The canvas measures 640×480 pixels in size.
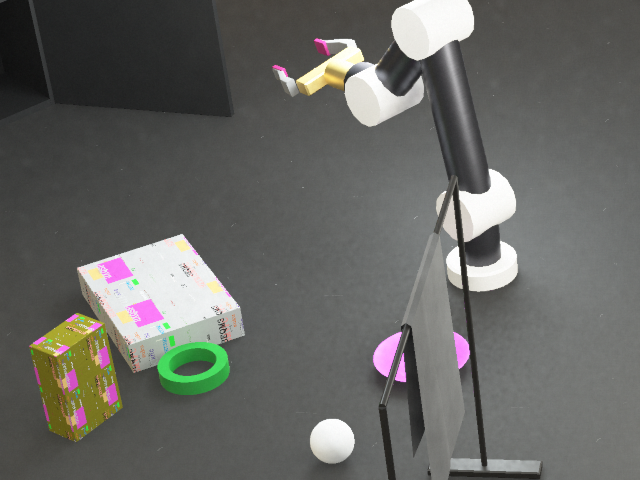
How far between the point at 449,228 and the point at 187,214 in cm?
57.4

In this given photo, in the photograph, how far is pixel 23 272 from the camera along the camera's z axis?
3494 mm

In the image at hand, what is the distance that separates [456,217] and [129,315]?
0.778 metres

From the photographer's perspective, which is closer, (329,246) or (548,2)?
(329,246)

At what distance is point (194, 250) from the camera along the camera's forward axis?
3.377 m

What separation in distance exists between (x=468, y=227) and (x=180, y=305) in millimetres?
478

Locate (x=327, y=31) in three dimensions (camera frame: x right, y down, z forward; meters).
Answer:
(0.016, -0.433, 4.185)

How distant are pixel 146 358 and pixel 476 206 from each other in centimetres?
57.4

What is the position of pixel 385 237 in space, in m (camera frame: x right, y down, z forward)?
(0.112, -0.004, 3.441)

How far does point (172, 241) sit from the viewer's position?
3412 mm

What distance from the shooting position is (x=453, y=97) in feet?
10.274

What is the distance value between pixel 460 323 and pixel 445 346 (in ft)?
2.253

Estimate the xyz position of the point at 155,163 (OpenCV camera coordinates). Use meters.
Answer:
(-0.309, -0.144, 3.779)

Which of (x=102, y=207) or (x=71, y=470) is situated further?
(x=102, y=207)

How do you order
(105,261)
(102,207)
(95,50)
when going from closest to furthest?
1. (105,261)
2. (102,207)
3. (95,50)

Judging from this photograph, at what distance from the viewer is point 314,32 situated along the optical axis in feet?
13.744

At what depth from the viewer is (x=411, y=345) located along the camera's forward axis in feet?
7.810

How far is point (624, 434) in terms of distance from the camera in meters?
2.885

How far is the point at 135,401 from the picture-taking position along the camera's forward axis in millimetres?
3113

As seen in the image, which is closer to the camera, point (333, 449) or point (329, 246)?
point (333, 449)

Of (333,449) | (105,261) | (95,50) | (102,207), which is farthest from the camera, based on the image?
(95,50)

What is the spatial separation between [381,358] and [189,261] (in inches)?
16.69

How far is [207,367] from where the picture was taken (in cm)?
316.9
